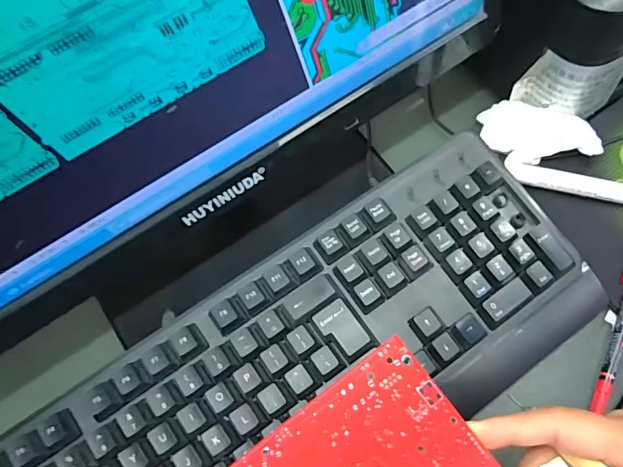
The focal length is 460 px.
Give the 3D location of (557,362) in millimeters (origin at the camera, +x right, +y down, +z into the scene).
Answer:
(167, 88, 279)

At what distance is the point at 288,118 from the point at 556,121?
201mm

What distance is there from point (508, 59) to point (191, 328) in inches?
11.47

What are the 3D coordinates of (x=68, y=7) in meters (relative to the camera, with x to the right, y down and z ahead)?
(-0.087, -0.083, 0.200)

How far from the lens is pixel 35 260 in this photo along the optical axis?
0.868ft

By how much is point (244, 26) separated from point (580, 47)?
20.3 centimetres

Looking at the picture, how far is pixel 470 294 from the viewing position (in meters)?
0.280

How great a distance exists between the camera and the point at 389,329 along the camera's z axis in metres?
0.284

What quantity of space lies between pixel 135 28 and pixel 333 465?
20.6cm

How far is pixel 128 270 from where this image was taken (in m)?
0.341

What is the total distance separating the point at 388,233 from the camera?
298 millimetres

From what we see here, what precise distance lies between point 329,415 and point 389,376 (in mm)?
33

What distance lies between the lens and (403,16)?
0.272 metres

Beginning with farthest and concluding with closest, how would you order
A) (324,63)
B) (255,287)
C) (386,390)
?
1. (255,287)
2. (324,63)
3. (386,390)

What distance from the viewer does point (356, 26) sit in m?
0.261

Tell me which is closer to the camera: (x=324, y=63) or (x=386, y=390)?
(x=386, y=390)

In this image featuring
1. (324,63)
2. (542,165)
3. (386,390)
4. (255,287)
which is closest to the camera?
(386,390)

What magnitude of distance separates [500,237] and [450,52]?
5.08 inches

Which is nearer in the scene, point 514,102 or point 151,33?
point 151,33

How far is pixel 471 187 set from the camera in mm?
300

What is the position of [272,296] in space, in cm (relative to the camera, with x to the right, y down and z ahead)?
(-2.2, 4.1, 29.4)

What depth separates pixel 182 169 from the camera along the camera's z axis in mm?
274

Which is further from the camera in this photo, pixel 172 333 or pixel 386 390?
pixel 172 333
